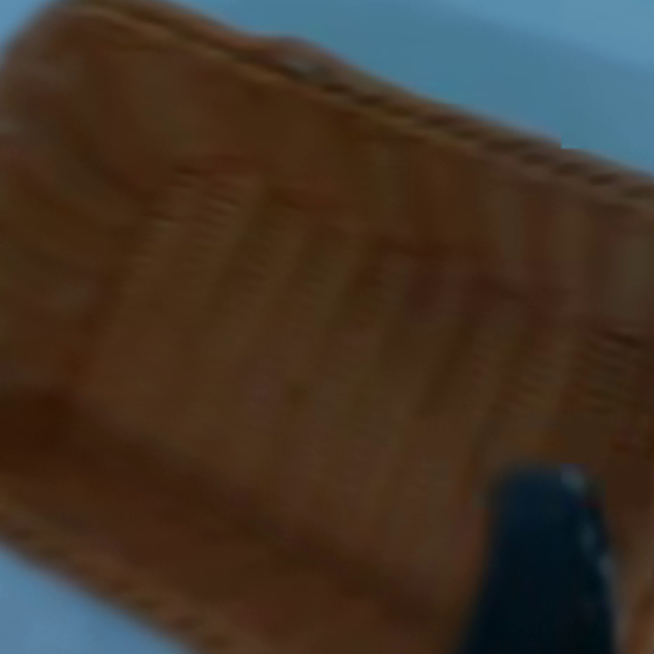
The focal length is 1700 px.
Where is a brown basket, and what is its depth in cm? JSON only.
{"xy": [217, 315], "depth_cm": 69.7}
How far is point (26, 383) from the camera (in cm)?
67.8
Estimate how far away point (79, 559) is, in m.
0.55
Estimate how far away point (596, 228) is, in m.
0.58
